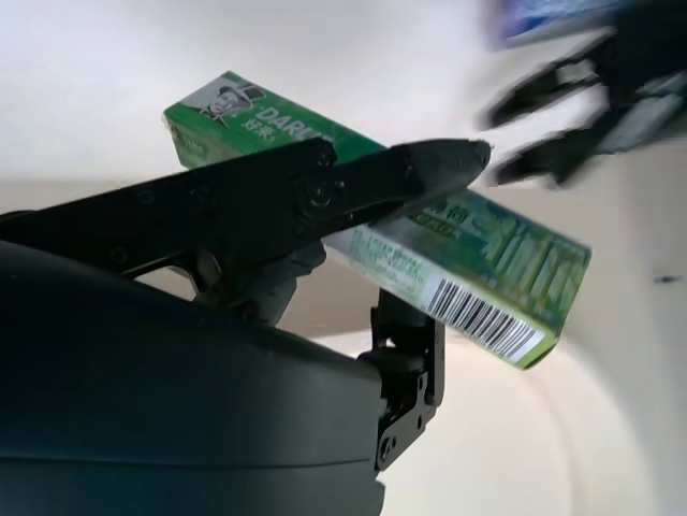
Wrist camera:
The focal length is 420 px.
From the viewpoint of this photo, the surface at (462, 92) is 0.434m away.
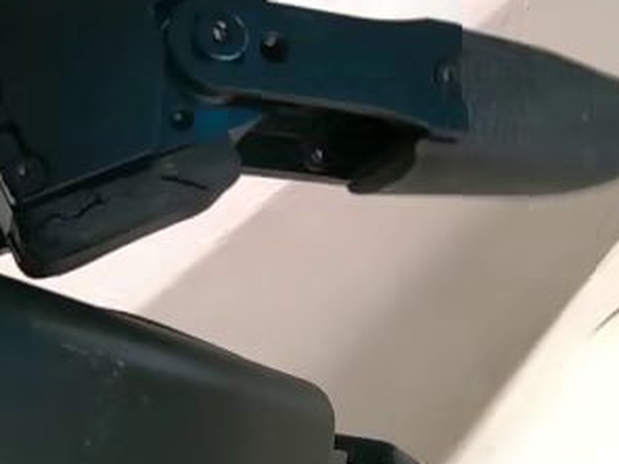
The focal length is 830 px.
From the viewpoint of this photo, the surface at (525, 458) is 0.723m away.
